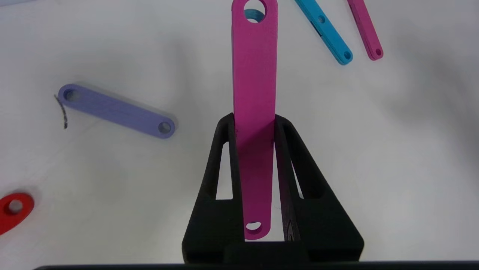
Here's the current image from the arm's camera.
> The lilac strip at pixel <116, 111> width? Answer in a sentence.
I'd say 0.7 in.
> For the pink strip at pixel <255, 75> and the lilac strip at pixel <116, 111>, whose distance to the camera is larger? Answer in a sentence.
That would be the lilac strip.
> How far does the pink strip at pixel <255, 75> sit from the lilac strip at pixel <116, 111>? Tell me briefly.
About 5.0 in apart.
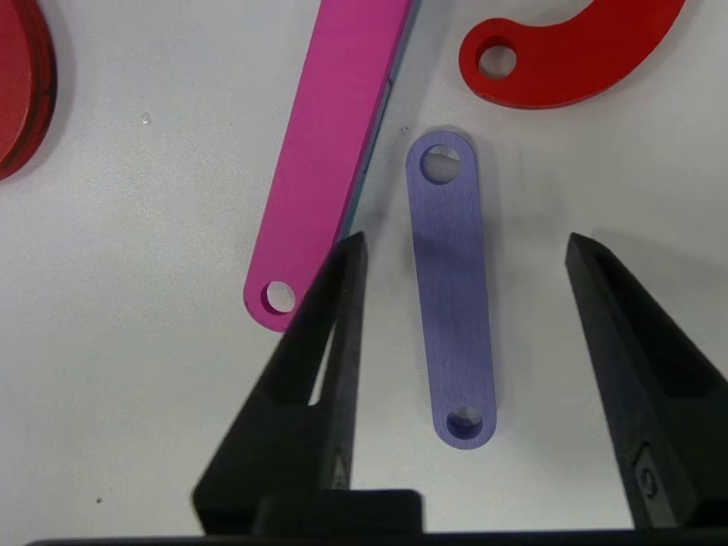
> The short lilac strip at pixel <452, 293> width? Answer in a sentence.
I'd say 0.7 in.
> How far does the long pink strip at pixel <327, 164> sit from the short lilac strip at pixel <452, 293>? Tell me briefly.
About 1.9 in apart.
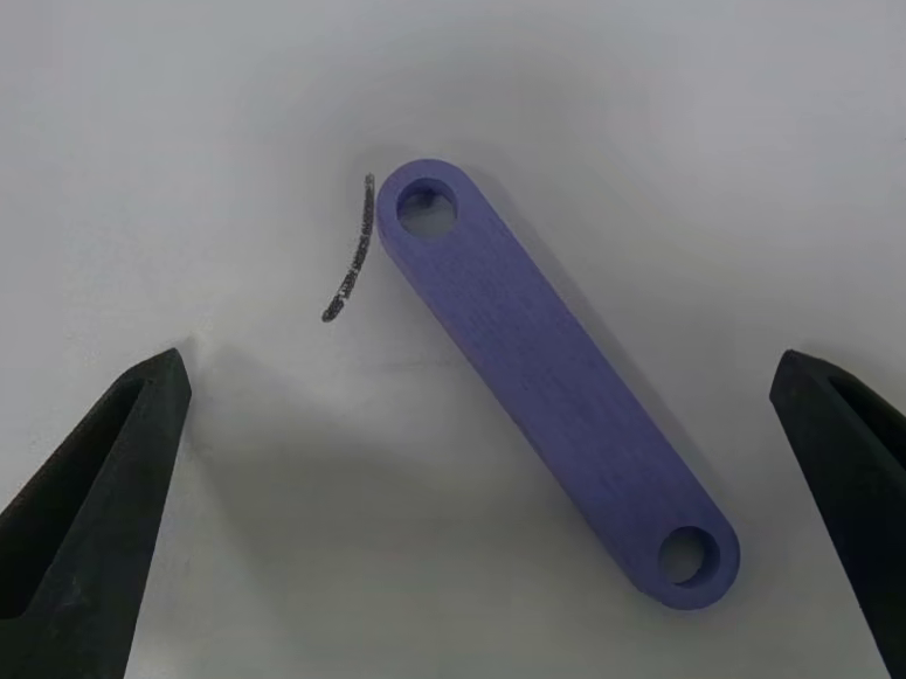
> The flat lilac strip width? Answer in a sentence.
I'd say 0.7 in.
